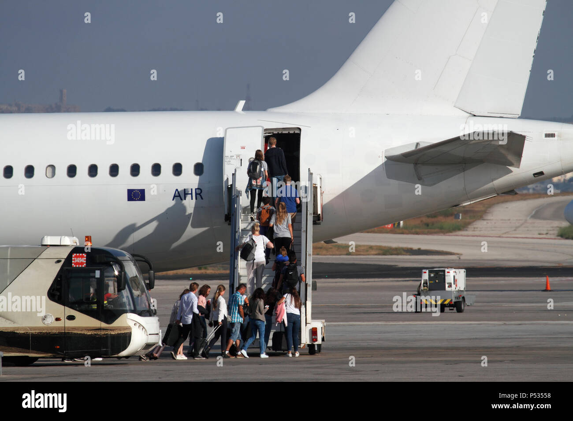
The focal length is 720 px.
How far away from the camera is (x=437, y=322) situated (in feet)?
86.4

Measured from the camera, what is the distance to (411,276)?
55.3m

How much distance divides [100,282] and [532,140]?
43.0 feet

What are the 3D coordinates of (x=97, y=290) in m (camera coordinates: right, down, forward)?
(-4.44, 1.89, 16.95)

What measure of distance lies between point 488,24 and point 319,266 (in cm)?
4706

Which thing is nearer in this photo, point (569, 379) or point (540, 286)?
point (569, 379)

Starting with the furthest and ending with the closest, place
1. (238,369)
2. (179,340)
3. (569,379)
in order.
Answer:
(179,340) > (238,369) > (569,379)

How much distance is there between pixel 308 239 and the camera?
19.8m

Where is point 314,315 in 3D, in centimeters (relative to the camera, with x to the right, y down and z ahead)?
(112, 430, 2934)

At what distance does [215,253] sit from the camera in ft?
75.1

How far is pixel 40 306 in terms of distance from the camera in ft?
54.7

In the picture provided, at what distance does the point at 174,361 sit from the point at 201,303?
202 cm

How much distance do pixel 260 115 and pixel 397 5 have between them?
5.63 m

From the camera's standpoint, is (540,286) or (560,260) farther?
(560,260)

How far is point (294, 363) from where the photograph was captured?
16.4 metres

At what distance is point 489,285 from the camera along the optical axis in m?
46.5

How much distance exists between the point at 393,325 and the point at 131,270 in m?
11.0

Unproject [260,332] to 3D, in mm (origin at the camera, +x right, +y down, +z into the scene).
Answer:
(-651, 3090, 18219)

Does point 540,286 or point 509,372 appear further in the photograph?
point 540,286

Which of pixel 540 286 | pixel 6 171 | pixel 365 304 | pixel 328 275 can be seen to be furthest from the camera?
pixel 328 275

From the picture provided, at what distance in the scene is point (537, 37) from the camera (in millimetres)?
22453

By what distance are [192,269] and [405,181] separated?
170 ft

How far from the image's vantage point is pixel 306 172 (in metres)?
21.7
